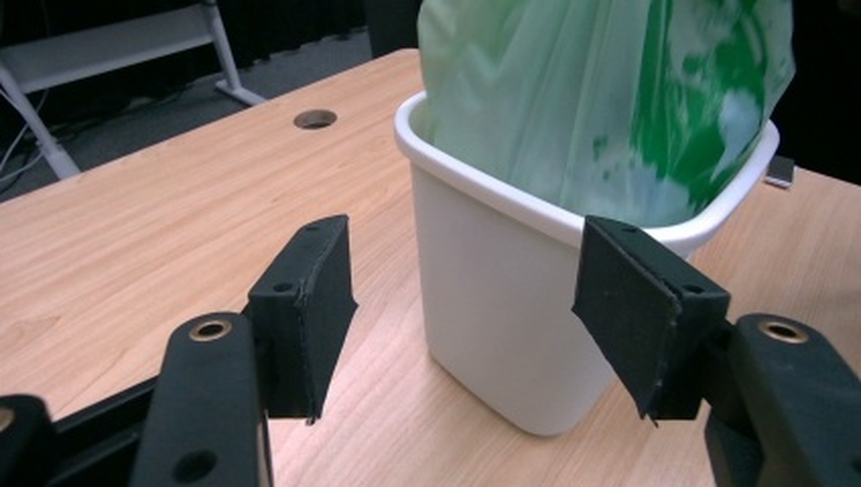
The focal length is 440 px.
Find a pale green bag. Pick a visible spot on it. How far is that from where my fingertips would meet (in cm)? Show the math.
Where the fingertips would meet: at (468, 272), depth ≈ 11.4 cm
Pale green bag: at (602, 98), depth ≈ 14.6 cm
Forward = object depth - fingertip depth = 14.6 - 11.4 = 3.2 cm
Right of the fingertips ≈ 4.7 cm
Down from the fingertips ≈ -5.6 cm
Distance = sqrt(forward^2 + right^2 + down^2) = sqrt(3.2^2 + 4.7^2 + (-5.6)^2) = 8.0 cm
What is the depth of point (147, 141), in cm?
178.3
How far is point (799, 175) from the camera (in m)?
0.43
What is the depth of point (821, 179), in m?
0.43
